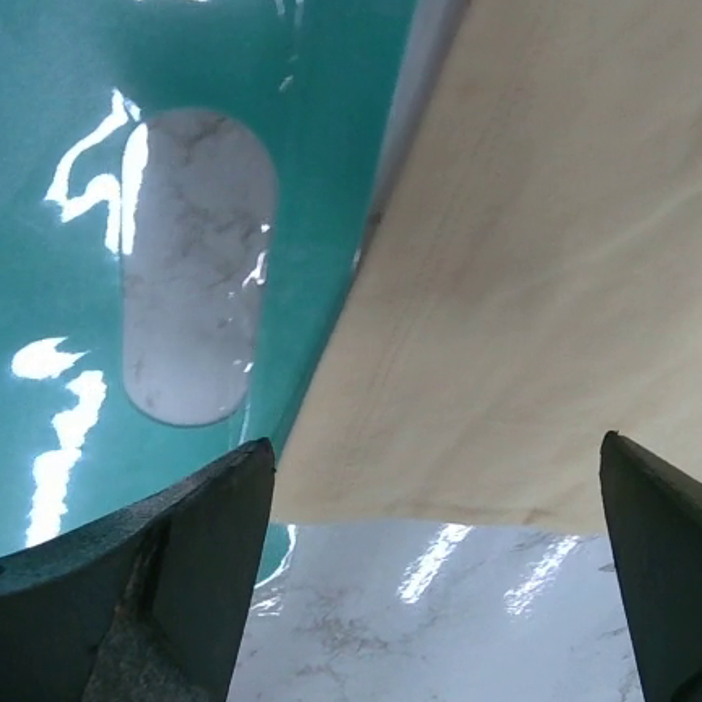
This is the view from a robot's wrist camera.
Prompt: Left or right: which way must the jaws travel to line up with the flat turquoise board at pixel (x=10, y=275)? Tell me briefly.
Response: Left, I think.

Prompt: remaining fingertip advance to the flat turquoise board at pixel (x=10, y=275)? No need to be exact. Tell me briefly.
Response: 1 inch or so.

